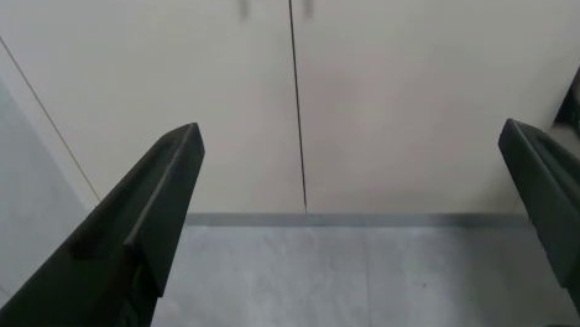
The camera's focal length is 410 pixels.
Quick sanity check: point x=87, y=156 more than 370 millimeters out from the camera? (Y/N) Y
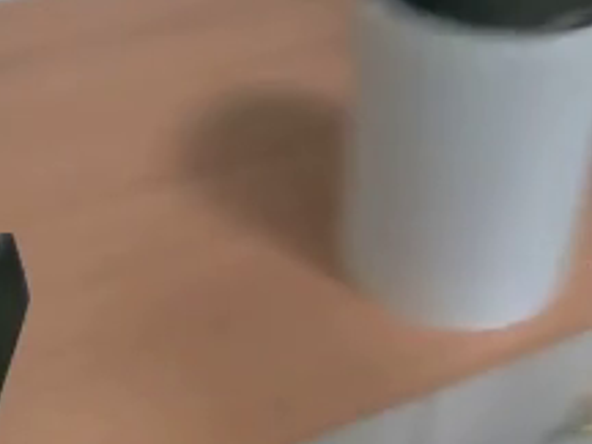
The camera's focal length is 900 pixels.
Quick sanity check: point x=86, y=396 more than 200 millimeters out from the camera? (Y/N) Y
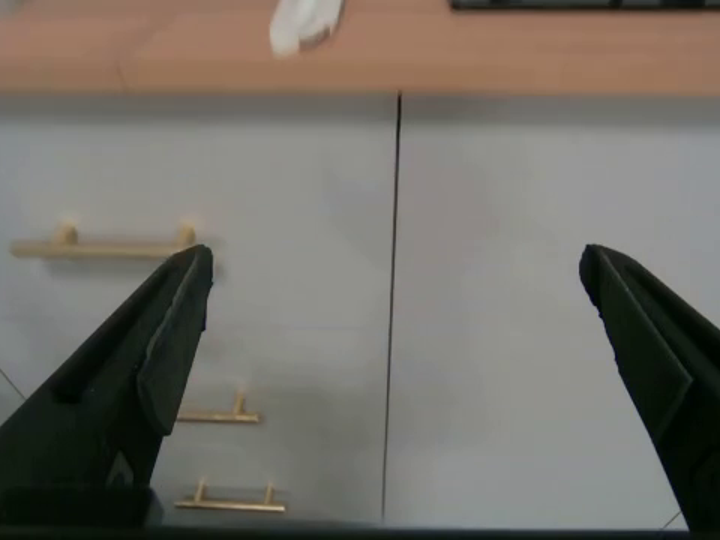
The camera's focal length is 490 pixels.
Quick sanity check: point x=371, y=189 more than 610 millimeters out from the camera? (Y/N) N
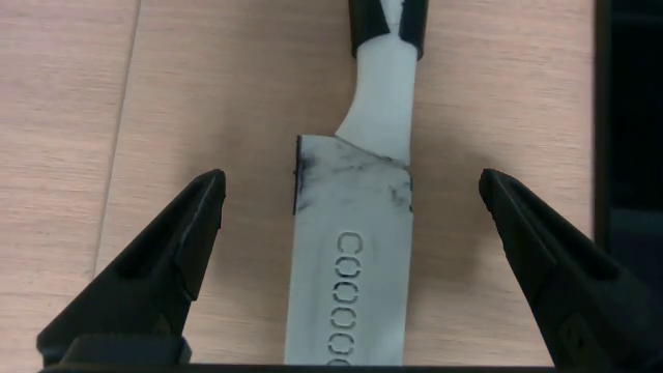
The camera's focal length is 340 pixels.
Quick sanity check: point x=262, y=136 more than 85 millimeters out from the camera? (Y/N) Y
